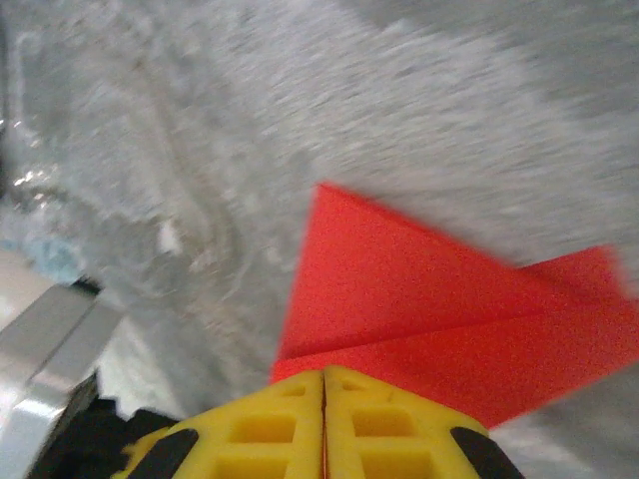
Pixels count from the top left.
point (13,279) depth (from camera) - 11.7 centimetres.
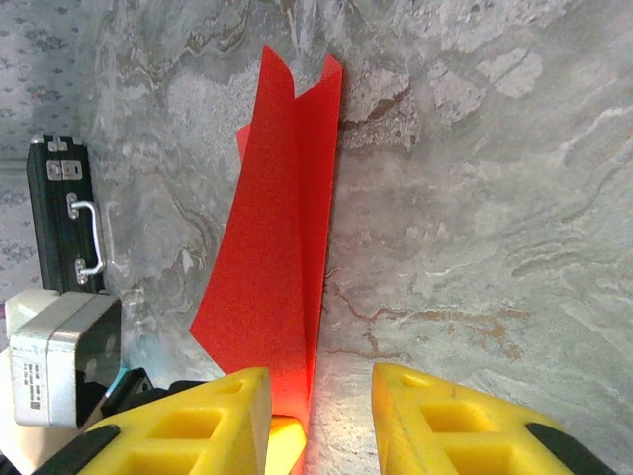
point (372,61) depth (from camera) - 13.6 centimetres.
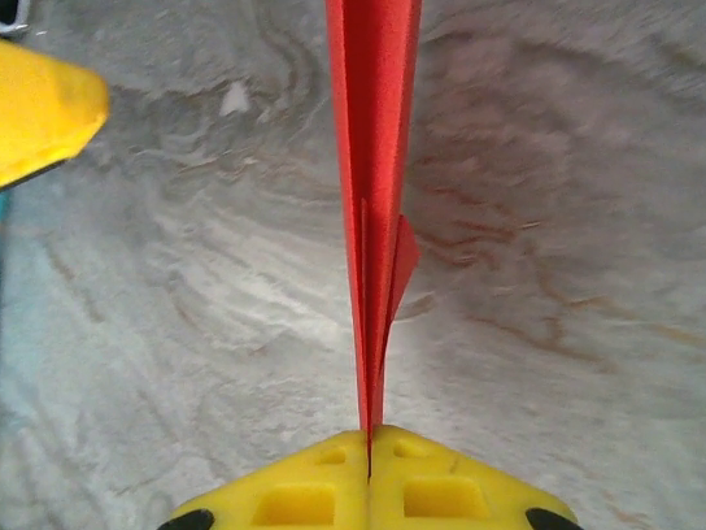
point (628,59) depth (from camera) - 14.7 centimetres.
